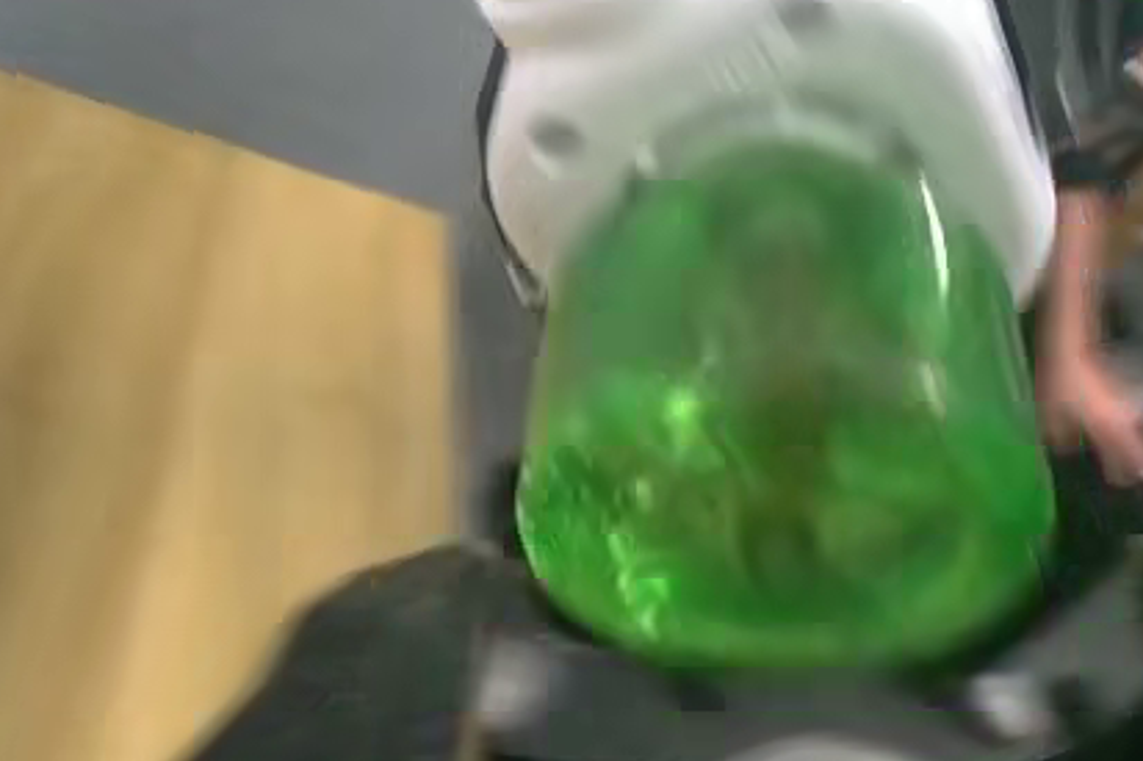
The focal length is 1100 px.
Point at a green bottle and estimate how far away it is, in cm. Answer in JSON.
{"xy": [784, 469], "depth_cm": 9.3}
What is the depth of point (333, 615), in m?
0.078
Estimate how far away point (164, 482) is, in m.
0.364
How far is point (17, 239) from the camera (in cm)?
41.1
